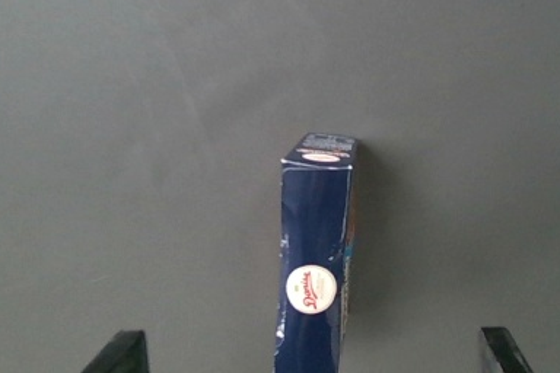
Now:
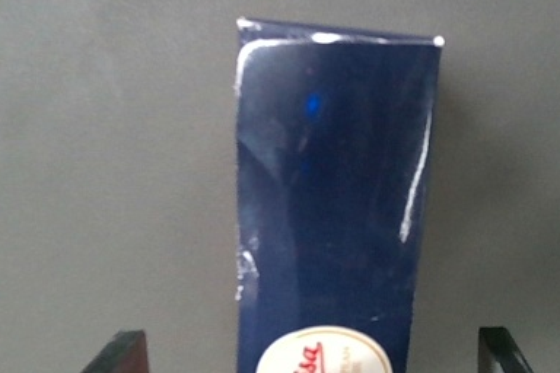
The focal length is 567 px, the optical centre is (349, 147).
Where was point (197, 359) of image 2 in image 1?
[252, 300]
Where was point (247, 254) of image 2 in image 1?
[284, 240]
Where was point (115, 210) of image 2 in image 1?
[210, 221]
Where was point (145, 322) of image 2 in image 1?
[224, 280]
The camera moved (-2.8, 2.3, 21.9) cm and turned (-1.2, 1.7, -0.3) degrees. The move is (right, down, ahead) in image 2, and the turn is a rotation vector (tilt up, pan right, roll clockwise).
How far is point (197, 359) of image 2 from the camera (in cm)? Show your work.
Same point in image 1: (252, 300)
Lens distortion: small
Without the rotation = (252, 300) rotated by (1.2, -1.7, 0.3) degrees = (234, 288)
Shift in y = 288 − 359 = -71 px
Pixels from centre = 288 − 147 = 141 px
Depth = (focal length × move down − pixels from centre × move ahead) / shift = (567 × 2.3 − 141 × 21.9) / (-71) = (1304.1 − 3087.9) / (-71) = -1783.8 / (-71) = 25.1 cm
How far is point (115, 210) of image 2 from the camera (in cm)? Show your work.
Same point in image 1: (210, 221)
Lens distortion: small
Without the rotation = (210, 221) rotated by (1.2, -1.7, 0.3) degrees = (192, 209)
Shift in x = 192 − 115 = 77 px
Pixels from centre = 192 − 349 = -157 px
Depth = (focal length × move right − pixels from centre × move ahead) / shift = (567 × (-2.8) − (-157) × 21.9) / 77 = (-1587.6 − (-3438.3)) / 77 = 1850.7 / 77 = 24.0 cm
